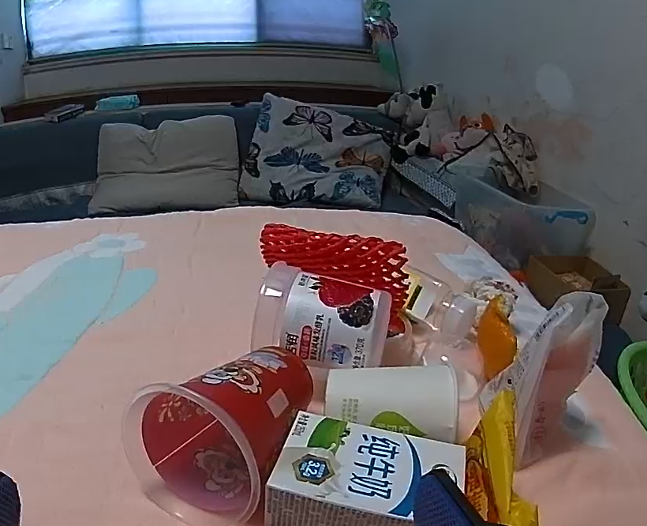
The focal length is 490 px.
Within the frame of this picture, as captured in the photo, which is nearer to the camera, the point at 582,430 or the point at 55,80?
the point at 582,430

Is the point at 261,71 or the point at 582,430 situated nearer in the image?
the point at 582,430

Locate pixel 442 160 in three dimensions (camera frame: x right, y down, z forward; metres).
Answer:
(0.495, -0.421, 1.928)

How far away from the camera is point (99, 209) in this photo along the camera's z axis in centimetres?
173.7

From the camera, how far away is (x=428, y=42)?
2.220 metres

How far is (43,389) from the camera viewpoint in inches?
13.41

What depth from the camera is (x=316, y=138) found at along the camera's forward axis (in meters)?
2.025

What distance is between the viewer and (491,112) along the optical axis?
1.829 m

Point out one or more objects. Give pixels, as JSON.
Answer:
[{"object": "tipped red cup", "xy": [222, 426]}]

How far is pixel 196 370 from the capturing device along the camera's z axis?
385 mm

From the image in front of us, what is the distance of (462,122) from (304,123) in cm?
66.6

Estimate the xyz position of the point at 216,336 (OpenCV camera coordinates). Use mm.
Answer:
(-97, 67, 433)

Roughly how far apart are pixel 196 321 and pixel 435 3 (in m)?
2.235

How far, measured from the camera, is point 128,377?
36.6 cm

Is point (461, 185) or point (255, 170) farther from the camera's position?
point (255, 170)

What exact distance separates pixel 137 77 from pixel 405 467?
2.733m

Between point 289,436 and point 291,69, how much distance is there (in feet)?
8.927

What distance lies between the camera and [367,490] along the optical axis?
23.6 centimetres
